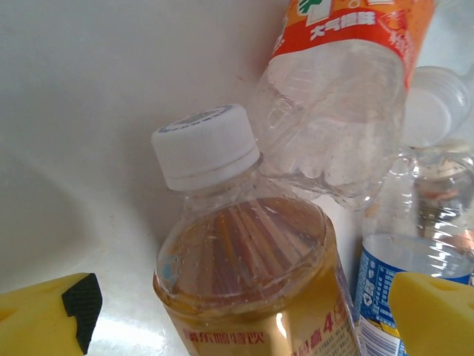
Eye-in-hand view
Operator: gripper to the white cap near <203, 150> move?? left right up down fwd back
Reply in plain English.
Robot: Travel 11mm left, 45mm up and 4mm forward.
